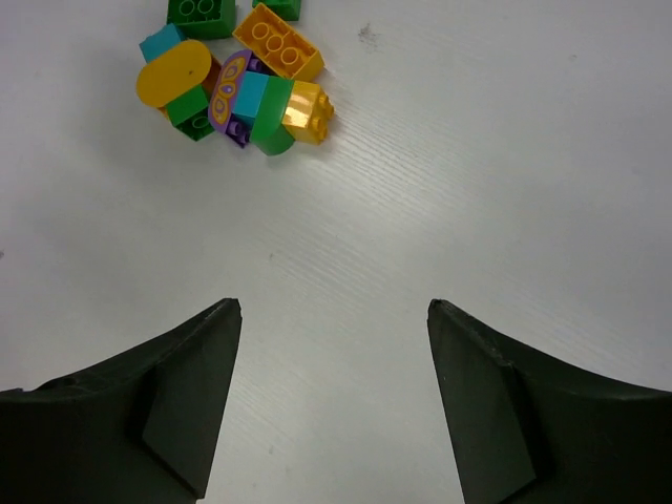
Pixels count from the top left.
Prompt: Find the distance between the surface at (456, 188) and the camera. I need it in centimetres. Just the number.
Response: 27.6

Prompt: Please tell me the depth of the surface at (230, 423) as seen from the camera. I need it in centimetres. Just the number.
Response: 28.9

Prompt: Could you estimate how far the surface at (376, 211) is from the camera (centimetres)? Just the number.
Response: 28.6

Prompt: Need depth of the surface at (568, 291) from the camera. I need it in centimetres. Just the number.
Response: 25.4

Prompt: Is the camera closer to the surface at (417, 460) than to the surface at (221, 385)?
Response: no

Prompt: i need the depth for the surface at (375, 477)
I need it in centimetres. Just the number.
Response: 26.5

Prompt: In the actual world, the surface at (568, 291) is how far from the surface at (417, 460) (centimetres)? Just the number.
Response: 14.2

